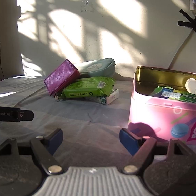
Question: Out of point (33, 57) and the green box near (182, 95), which is closer in?
Answer: the green box near (182, 95)

Question: Compare the depth of point (177, 51) and the pink biscuit tin near (176, 115). Which is farther?
Answer: point (177, 51)

Question: Estimate the distance between the camera and point (168, 63).
Answer: 42.7 cm

Question: Checking: how far is point (66, 68) from my camera right now?
Answer: 34.0 cm

Question: I'm trying to figure out if point (2, 44) or point (110, 189) is closer to the camera. Which?
Answer: point (110, 189)

Question: How far is point (155, 22) from where the picture was taken?
Answer: 37.8 cm

